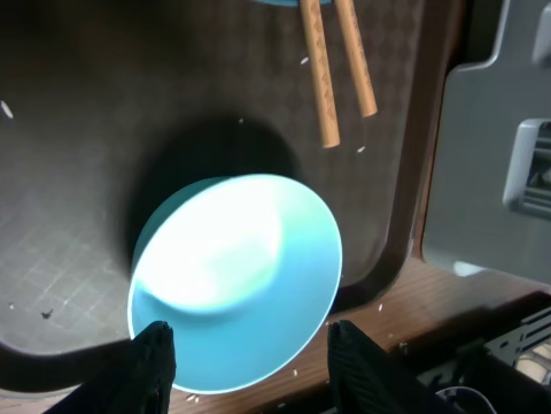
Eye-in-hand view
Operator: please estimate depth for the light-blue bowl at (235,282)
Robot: 23.6 cm.
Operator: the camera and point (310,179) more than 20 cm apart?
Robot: Yes.
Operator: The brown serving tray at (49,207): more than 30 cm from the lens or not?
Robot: No.
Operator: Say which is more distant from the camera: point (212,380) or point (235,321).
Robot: Point (235,321).
